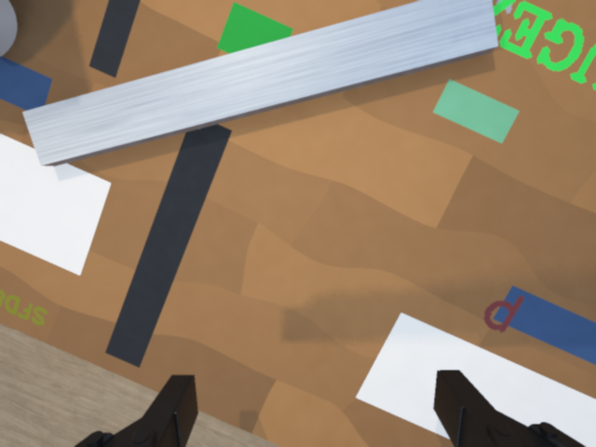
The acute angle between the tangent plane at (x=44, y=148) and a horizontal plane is 0°.
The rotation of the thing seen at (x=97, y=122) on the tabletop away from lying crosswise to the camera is 13°.
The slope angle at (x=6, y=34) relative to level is 90°.
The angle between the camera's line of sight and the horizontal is 81°.
